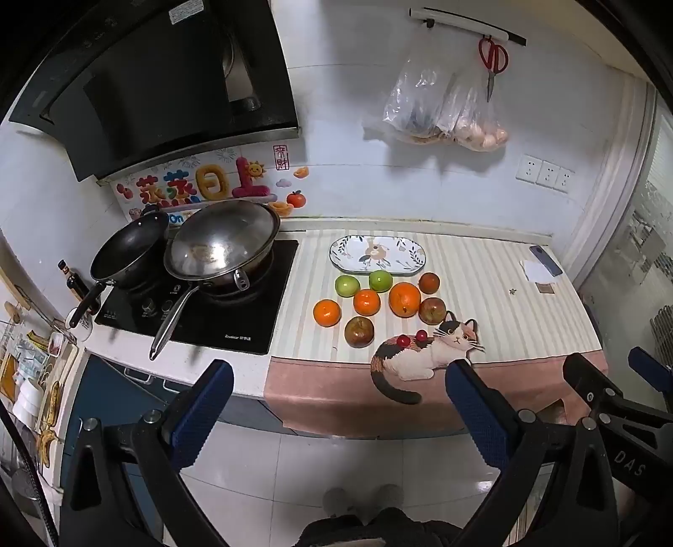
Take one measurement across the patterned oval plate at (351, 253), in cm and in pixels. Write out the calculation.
Physical span ≈ 28.1 cm
Opposite edges: (329, 253), (425, 256)
Apparent span = sqrt((425 - 329)^2 + (256 - 253)^2) = 96 px
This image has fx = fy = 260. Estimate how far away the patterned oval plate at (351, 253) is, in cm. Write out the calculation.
Depth = focal length * physical span / apparent span = 260 * 28.1 / 96 = 76.1 cm
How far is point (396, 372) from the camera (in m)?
0.51
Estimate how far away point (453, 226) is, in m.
0.80
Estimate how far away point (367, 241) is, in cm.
78.6
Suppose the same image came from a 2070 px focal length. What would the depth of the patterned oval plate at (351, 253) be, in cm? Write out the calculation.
Depth = focal length * physical span / apparent span = 2070 * 28.1 / 96 = 605.9 cm
